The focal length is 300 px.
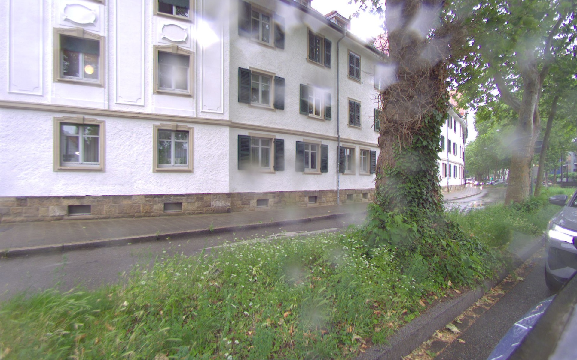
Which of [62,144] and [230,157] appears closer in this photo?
[62,144]

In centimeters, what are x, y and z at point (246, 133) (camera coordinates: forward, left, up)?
(1362, 173, 190)

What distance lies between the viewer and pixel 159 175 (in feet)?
38.5

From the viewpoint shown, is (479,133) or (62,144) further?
(479,133)

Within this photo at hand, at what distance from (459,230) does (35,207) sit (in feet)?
41.9

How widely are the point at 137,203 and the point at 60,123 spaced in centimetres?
371

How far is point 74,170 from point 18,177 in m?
1.58

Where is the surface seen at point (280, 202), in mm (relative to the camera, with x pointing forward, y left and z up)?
(14650, 190, -1243)

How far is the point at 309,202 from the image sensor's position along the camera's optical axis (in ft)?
53.0

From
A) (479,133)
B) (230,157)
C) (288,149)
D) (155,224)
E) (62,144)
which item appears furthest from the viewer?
(479,133)

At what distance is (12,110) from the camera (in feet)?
32.3

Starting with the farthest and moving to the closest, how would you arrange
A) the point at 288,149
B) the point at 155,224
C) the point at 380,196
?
the point at 288,149
the point at 155,224
the point at 380,196

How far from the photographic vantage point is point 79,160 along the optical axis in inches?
425

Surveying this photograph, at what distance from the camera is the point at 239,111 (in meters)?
13.4

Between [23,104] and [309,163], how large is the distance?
39.6ft

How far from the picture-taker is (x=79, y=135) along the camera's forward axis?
1080 centimetres

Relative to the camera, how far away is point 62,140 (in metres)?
10.6

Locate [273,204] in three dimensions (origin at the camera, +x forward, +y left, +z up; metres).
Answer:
(14.41, 0.52, -1.30)

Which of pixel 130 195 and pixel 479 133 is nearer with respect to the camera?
pixel 130 195

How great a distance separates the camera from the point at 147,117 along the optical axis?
37.6ft

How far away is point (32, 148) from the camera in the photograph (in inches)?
397

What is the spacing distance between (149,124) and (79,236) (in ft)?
16.9

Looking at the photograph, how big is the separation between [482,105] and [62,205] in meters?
23.7
